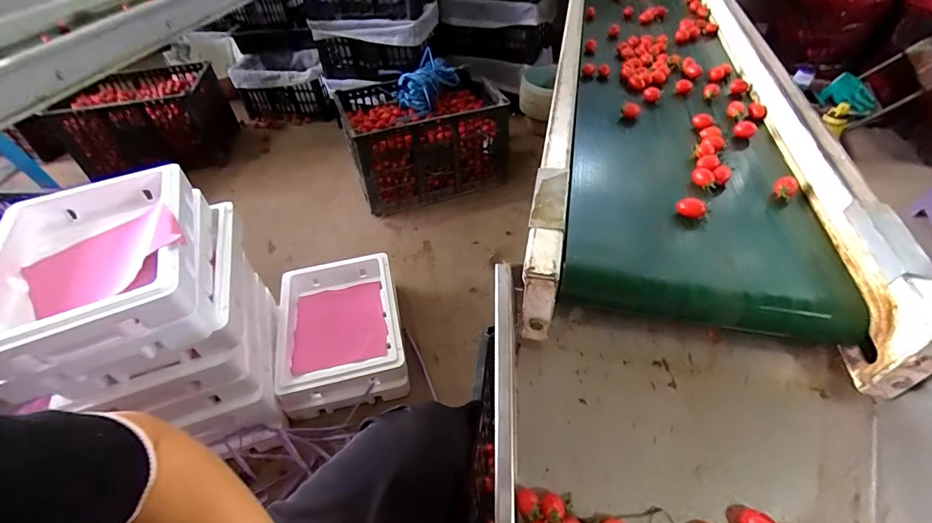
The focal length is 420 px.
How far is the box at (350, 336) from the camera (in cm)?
97.9
